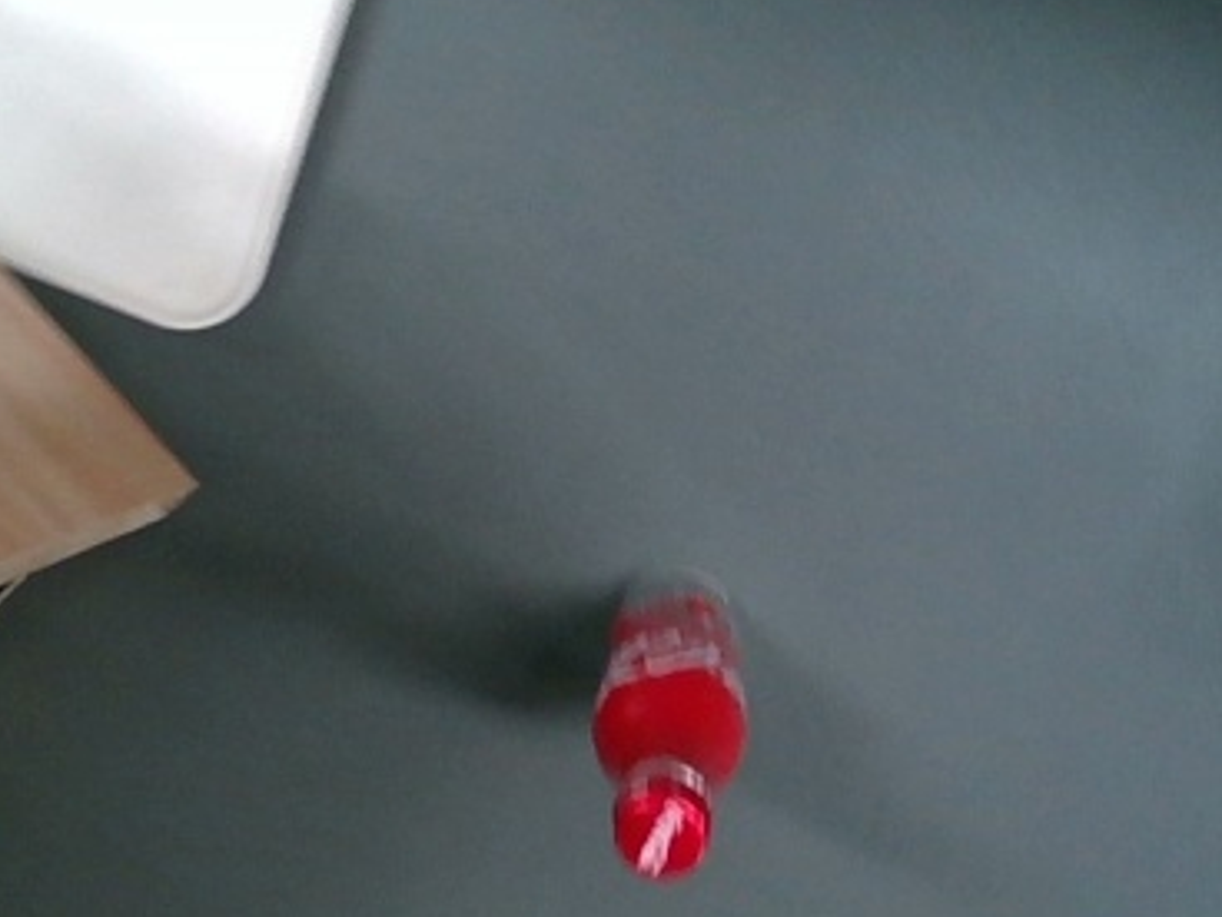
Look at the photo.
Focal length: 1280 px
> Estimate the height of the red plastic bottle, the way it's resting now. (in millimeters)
191mm
